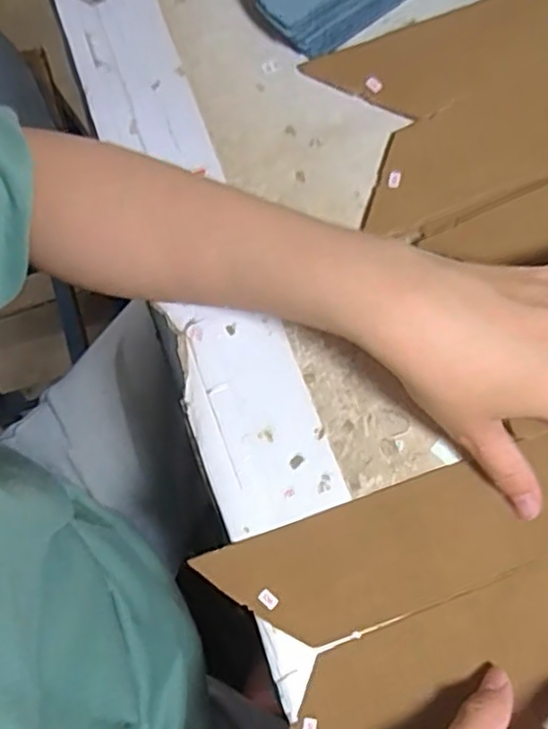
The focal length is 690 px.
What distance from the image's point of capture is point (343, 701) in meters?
0.300

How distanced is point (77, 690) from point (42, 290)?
1.051 m

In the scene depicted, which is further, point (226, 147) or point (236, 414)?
point (226, 147)

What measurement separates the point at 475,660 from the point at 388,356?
0.143 metres

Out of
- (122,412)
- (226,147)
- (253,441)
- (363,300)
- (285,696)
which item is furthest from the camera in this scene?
(122,412)

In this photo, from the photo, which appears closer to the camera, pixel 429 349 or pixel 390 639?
pixel 429 349

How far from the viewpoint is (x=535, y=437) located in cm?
32.2

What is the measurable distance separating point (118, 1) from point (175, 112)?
84mm

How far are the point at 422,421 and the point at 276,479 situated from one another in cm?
7.6

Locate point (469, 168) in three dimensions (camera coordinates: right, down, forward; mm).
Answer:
(101, -101, 359)

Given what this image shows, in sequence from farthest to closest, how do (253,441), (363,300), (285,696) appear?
(253,441)
(285,696)
(363,300)

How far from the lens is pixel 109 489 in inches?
20.08

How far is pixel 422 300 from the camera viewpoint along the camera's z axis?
0.269m

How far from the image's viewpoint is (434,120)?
0.366m

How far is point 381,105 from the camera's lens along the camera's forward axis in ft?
1.237

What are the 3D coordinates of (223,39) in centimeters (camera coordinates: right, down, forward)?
(-2.8, -18.2, 39.1)

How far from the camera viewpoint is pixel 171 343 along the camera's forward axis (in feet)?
1.149

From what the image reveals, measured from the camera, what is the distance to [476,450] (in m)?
0.301

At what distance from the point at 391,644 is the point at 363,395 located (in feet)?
0.376

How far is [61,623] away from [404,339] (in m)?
0.191

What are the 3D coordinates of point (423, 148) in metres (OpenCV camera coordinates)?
(0.078, -0.113, 0.365)

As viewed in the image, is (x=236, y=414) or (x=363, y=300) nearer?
(x=363, y=300)

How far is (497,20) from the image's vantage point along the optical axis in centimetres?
38.7
